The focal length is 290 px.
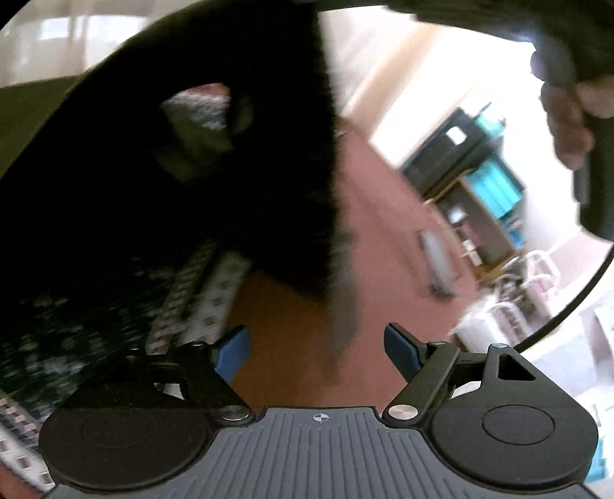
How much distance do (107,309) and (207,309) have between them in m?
0.081

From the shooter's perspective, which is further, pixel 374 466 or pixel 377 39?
pixel 377 39

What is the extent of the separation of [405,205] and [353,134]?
236 millimetres

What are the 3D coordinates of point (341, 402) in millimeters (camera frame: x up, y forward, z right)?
(-120, 226, 24)

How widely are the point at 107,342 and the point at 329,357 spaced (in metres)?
0.186

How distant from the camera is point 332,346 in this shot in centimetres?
25.9

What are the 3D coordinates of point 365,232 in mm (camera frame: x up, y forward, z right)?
(43, 401, 73)

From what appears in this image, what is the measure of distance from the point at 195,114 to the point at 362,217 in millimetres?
295

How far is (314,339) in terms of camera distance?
0.253 metres

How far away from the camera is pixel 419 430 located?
53mm

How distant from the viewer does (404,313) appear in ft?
1.132

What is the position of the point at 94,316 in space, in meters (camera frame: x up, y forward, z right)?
(-0.038, 0.158, -0.157)

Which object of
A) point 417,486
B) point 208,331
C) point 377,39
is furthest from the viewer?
point 377,39

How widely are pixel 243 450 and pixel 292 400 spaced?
0.175m

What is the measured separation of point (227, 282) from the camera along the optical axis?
0.780ft

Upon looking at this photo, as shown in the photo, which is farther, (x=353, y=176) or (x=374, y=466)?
(x=353, y=176)

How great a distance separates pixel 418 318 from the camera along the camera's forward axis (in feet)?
1.162

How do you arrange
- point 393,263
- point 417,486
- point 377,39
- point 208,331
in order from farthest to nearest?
1. point 377,39
2. point 393,263
3. point 208,331
4. point 417,486

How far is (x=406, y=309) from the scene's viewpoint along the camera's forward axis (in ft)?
1.150

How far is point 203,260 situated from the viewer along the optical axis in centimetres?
23.6

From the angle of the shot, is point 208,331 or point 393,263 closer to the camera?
point 208,331

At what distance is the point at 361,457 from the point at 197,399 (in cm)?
4.4

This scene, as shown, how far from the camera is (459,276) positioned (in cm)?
50.1
